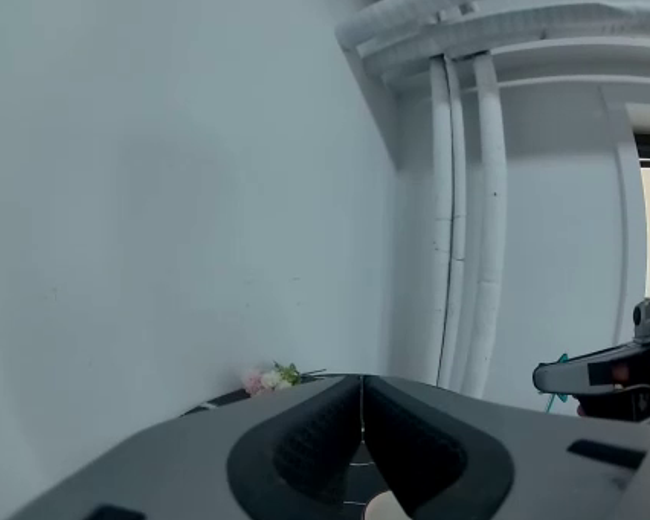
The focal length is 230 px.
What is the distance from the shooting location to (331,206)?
839mm

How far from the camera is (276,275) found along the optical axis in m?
0.677

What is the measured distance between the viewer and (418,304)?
1133mm

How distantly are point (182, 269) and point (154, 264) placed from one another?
61 millimetres

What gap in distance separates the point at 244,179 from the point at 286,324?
43.6 centimetres

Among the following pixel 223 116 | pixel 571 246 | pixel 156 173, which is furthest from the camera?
pixel 571 246

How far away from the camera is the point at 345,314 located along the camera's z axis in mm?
920

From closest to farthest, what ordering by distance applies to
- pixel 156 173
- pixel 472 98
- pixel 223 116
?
pixel 156 173
pixel 223 116
pixel 472 98

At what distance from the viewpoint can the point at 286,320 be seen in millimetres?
706

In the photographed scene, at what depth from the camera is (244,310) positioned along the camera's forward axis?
60.5cm

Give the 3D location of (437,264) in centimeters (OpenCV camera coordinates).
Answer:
(43.5, 1.6, 82.8)

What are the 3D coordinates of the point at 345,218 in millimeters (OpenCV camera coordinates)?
(79, -163, 897)

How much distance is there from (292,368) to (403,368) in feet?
2.752

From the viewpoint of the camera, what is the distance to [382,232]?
3.643ft

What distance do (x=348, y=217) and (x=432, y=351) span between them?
2.128 ft

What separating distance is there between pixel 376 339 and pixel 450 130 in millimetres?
1038

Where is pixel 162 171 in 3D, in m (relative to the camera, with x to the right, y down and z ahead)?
(-0.353, -0.188, 0.441)

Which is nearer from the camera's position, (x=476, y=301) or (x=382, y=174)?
(x=476, y=301)

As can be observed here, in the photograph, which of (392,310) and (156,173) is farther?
(392,310)

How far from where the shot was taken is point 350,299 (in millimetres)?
940

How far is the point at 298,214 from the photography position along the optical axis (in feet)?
2.384

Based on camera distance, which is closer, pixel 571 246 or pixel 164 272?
pixel 164 272

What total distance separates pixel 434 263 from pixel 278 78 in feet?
2.795
